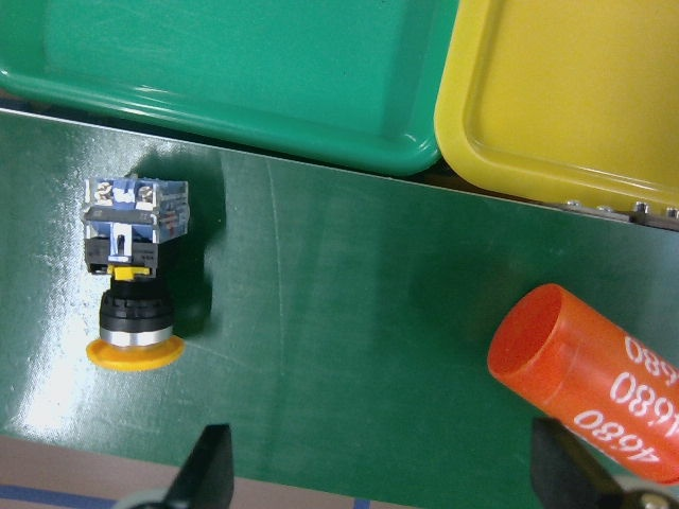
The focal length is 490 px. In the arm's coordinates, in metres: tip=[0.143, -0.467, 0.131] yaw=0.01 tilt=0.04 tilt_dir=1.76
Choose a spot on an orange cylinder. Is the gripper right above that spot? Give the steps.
Orange cylinder: pixel (594, 386)
Spot straight below the gripper: (369, 372)
Offset right in the picture ≈ 0.082 m
Offset up in the picture ≈ 0.006 m, ignoring height (the point only appears below the landing spot because of the viewpoint)
Picture right, in the arm's axes = (cos(yaw), sin(yaw)) = (cos(0.01), sin(0.01)) = (1.000, 0.010)
Picture up, in the arm's axes = (-sin(yaw), cos(yaw)) = (-0.010, 1.000)
Move = offset right × picture right + offset up × picture up = 0.082 × (1.000, 0.010) + 0.006 × (-0.010, 1.000) = (0.082, 0.007) m
Goal = tip + move = (0.143, -0.467) + (0.082, 0.007) = (0.225, -0.460) m
Distance to move = √(0.082² + 0.007²) = 0.082 m
Lined up (within 0.02 m)? 0.082 ≥ 0.02, so no
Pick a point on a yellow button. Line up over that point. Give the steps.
Yellow button: pixel (128, 276)
Spot straight below the gripper: (369, 372)
Offset right in the picture ≈ -0.094 m
Offset up in the picture ≈ 0.049 m
Picture right, in the arm's axes = (cos(yaw), sin(yaw)) = (cos(0.01), sin(0.01)) = (1.000, 0.010)
Picture up, in the arm's axes = (-sin(yaw), cos(yaw)) = (-0.010, 1.000)
Move = offset right × picture right + offset up × picture up = -0.094 × (1.000, 0.010) + 0.049 × (-0.010, 1.000) = (-0.094, 0.048) m
Goal = tip + move = (0.143, -0.467) + (-0.094, 0.048) = (0.049, -0.419) m
Distance to move = √((-0.094)² + 0.048²) = 0.106 m
Lined up before the move (within 0.02 m)? 0.106 ≥ 0.02, so no
